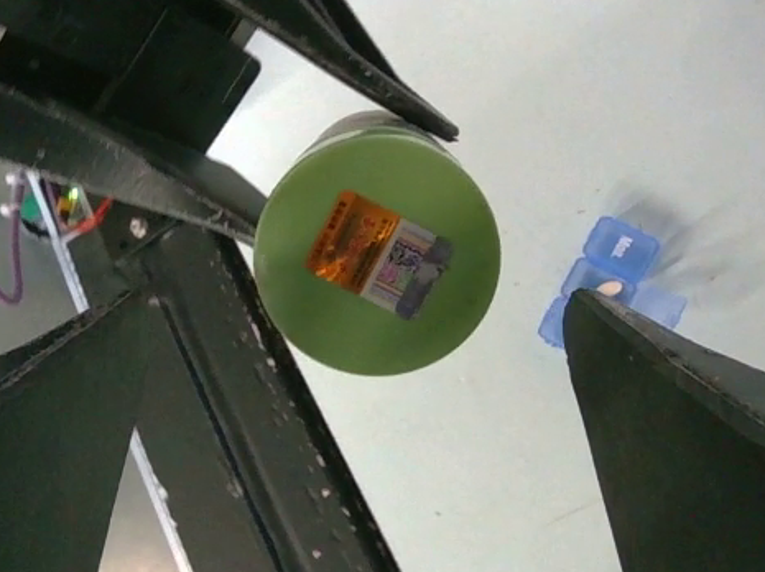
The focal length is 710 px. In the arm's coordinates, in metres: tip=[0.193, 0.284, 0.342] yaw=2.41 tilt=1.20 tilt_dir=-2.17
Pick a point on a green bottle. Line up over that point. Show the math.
Green bottle: at (375, 255)
Going straight down, the gripper lands at: (525, 385)
Gap right in the picture ≈ 0.008 m (measured parallel to the ground, though from here the point appears left of the landing spot)
Gap up in the picture ≈ 0.006 m
Picture right, in the arm's axes = (cos(yaw), sin(yaw)) = (cos(2.41), sin(2.41)) = (-0.744, 0.668)
Picture up, in the arm's axes = (-sin(yaw), cos(yaw)) = (-0.668, -0.744)
Move = gap right × picture right + gap up × picture up = 0.008 × (-0.744, 0.668) + 0.006 × (-0.668, -0.744) = (-0.010, 0.001) m
Goal = tip + move = (0.193, 0.284) + (-0.010, 0.001) = (0.183, 0.285) m
Distance to move = √((-0.010)² + 0.001²) = 0.010 m
Lined up before moving (within 0.02 m)? 0.010 < 0.02, so yes
